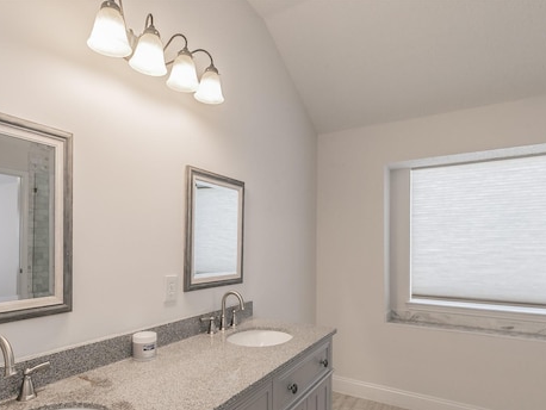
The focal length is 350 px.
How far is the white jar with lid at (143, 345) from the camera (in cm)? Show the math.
Edges: (144, 330), (144, 360)
Physical span ≈ 11.4 cm
Span in the image = 360 − 330 = 30 px
Depth = focal length × physical span ÷ span in the image = 350 × 11.4 ÷ 30 = 133.0 cm
